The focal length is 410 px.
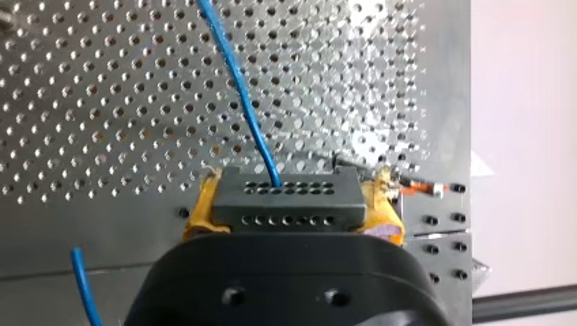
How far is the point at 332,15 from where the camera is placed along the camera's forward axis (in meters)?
0.375

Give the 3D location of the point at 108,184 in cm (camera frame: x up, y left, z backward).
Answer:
(-1.4, 16.1, -36.8)

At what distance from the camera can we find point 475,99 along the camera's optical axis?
0.408 m

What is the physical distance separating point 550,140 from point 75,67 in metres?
0.468

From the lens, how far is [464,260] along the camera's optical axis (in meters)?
0.422

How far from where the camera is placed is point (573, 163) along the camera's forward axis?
1.455ft

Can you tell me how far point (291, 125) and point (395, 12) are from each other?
0.143m

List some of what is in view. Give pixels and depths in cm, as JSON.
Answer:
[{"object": "black rectangular connector", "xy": [286, 197], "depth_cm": 11.6}]

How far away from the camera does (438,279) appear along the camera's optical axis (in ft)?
1.380

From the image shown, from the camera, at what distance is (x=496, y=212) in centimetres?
45.1

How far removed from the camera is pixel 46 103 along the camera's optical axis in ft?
1.158

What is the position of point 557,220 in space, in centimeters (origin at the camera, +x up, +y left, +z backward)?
(-5.9, -30.2, -45.7)

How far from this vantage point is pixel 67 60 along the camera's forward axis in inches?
13.81

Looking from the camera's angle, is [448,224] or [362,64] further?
[448,224]

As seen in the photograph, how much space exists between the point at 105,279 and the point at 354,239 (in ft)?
1.172

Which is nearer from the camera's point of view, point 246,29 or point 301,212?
point 301,212

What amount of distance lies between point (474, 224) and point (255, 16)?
323 mm

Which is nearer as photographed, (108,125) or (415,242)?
(108,125)
